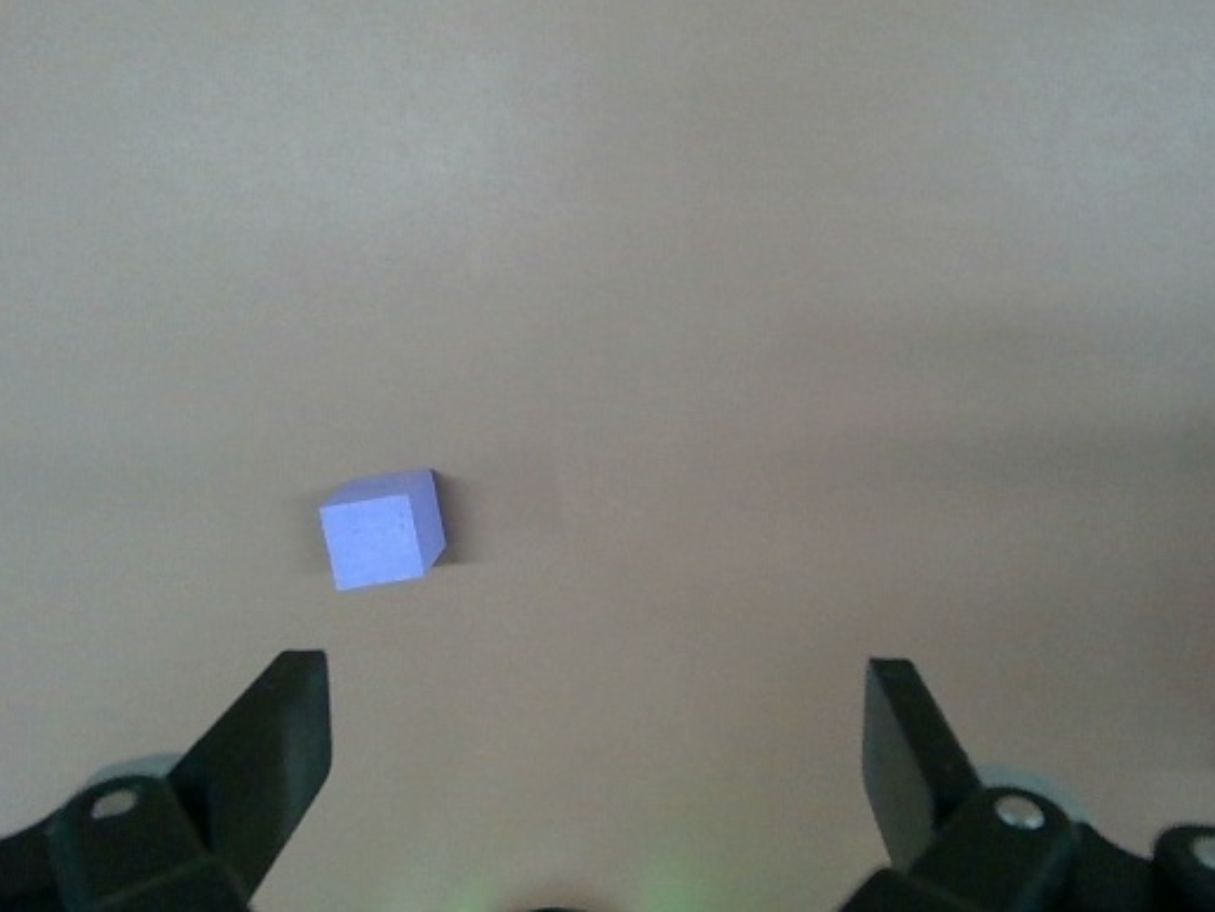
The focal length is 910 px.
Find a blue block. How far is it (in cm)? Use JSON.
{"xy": [384, 532], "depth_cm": 60.4}
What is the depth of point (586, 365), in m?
0.641
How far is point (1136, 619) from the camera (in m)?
0.664
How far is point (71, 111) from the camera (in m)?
0.620
